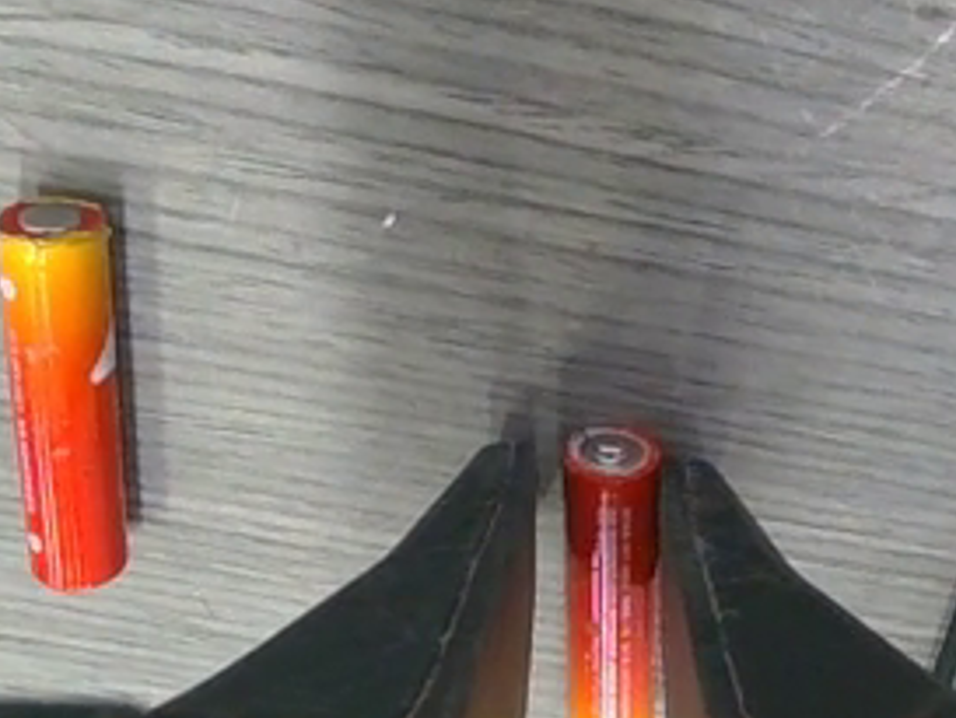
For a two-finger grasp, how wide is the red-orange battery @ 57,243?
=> 1.0cm
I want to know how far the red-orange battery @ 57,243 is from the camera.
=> 12.6cm
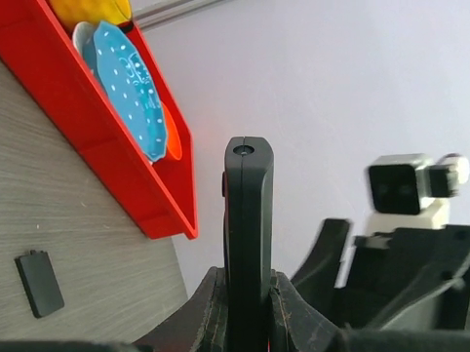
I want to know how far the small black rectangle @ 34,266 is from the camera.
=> 33.8cm
